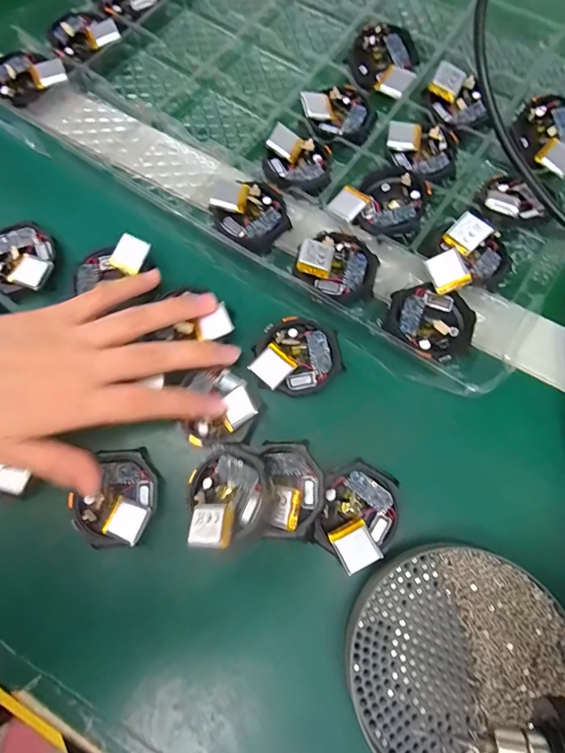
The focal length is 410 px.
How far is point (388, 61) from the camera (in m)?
0.307
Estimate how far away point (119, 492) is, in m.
0.229
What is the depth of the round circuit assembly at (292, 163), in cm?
29.1
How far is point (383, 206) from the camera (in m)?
0.273
